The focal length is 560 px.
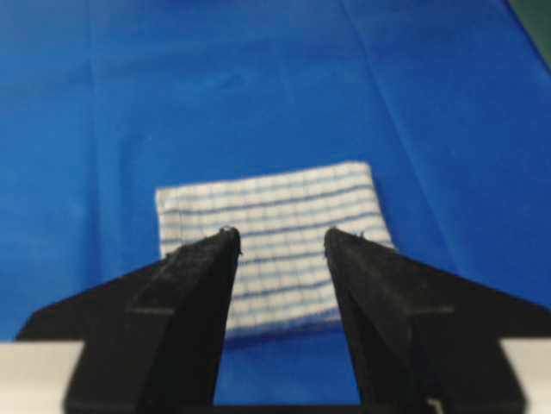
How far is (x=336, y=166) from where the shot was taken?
0.473m

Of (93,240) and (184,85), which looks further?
(184,85)

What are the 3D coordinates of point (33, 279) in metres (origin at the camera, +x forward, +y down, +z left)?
(0.428, 0.049, 0.183)

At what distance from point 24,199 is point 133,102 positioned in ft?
0.454

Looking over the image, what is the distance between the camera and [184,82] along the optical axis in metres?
0.554

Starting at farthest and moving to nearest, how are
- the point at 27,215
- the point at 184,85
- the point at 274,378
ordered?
the point at 184,85, the point at 27,215, the point at 274,378

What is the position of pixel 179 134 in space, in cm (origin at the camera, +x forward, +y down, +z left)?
(51.4, -7.4, 8.5)

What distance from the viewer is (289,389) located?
1.253ft

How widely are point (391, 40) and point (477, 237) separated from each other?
255 millimetres

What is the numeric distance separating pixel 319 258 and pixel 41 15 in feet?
1.406

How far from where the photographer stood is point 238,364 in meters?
0.392

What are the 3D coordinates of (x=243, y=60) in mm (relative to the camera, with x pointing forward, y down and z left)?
(574, -158, 30)

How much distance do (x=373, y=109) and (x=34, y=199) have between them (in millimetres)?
316

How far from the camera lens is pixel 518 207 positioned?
47.2cm

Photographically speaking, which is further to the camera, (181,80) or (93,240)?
(181,80)

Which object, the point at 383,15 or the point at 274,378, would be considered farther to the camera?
the point at 383,15

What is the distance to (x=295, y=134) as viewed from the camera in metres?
0.516

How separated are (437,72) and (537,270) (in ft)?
0.766

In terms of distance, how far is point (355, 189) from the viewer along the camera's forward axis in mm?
460

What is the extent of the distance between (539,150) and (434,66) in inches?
5.40

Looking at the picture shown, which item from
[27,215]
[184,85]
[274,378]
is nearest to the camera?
[274,378]

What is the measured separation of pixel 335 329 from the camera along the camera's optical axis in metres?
0.406

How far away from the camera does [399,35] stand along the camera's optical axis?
604 mm
